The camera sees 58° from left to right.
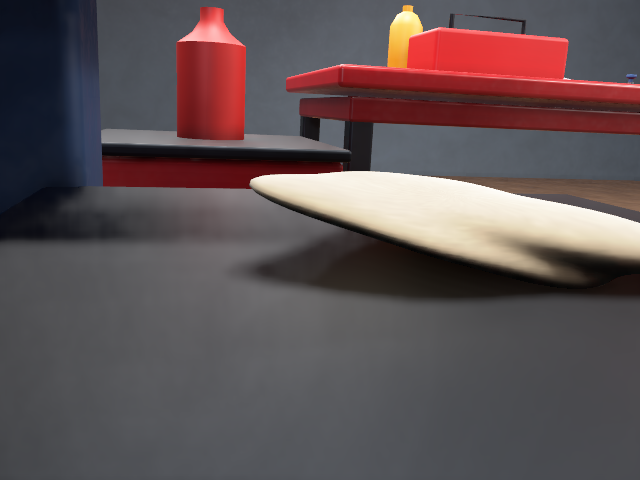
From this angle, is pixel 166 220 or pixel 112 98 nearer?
pixel 166 220

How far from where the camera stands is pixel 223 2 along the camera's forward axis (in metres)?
6.16

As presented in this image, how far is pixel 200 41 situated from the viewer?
1.42 m

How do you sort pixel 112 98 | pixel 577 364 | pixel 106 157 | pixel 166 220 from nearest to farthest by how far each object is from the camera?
1. pixel 577 364
2. pixel 166 220
3. pixel 106 157
4. pixel 112 98

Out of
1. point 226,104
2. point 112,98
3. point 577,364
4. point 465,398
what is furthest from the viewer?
point 112,98

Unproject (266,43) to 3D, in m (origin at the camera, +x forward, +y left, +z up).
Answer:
(6.356, 0.595, 2.184)

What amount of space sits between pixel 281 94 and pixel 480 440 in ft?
21.66

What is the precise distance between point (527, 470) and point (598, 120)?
184.7 centimetres

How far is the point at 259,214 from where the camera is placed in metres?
0.49

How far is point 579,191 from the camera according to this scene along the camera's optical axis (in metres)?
6.28

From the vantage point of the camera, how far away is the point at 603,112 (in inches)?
69.18

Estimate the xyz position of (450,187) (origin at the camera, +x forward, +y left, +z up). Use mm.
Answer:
(386, -88, 35)

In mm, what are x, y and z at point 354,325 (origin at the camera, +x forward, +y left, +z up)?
(247, -15, -37)

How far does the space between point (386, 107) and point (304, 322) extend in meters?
1.43

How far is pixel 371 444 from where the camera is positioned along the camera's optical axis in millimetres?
159

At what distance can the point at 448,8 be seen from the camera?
22.059 feet

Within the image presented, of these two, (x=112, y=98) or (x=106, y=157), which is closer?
(x=106, y=157)

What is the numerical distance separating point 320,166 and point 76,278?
3.541 ft

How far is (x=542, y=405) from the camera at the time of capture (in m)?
0.19

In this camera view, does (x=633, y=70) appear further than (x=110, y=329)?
Yes

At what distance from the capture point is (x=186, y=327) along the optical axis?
0.772 feet

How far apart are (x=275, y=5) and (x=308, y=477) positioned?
6703 mm

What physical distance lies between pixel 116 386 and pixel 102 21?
658.4 centimetres
